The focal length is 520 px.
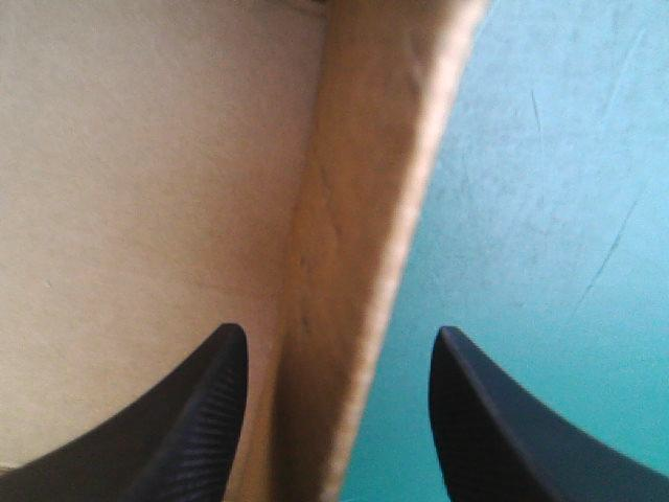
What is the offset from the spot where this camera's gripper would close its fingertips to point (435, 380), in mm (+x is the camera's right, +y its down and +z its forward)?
(21, 2, -7)

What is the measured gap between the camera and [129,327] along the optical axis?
0.563 feet

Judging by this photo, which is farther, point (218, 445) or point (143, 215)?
point (143, 215)

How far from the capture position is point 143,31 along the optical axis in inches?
5.68

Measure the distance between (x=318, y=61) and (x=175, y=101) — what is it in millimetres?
43

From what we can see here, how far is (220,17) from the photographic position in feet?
0.473

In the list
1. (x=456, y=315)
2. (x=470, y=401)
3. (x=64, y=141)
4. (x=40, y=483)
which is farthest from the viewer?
(x=456, y=315)

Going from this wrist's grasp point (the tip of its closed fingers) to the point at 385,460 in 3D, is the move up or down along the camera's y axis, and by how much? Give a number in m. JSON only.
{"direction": "down", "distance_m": 0.056}

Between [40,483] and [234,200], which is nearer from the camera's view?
[40,483]

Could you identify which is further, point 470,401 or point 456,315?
point 456,315

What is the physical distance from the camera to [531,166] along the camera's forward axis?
0.542 feet

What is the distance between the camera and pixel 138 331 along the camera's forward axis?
17.2 cm

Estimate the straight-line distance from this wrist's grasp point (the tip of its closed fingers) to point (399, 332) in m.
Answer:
0.062

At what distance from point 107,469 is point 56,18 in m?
0.125

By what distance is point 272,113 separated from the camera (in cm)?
15.3

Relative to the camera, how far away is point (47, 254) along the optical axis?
0.533ft

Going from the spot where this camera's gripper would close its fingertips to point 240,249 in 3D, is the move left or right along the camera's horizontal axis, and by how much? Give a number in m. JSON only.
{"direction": "left", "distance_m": 0.031}

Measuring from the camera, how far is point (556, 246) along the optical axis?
174 mm

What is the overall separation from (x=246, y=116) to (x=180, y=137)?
0.021 meters

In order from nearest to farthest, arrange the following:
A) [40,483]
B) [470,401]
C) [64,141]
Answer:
[40,483] → [470,401] → [64,141]

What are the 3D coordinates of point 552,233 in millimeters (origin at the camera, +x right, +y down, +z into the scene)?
(73, 2, 172)

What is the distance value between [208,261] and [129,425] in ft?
0.301

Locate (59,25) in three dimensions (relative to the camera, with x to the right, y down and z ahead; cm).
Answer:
(-7.5, -5.5, 14.2)

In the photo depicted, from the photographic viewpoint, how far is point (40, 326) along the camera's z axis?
0.557 ft

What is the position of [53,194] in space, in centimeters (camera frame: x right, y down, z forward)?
(-8.4, -1.0, 15.7)

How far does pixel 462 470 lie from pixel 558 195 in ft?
0.338

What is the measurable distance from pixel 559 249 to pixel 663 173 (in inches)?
1.57
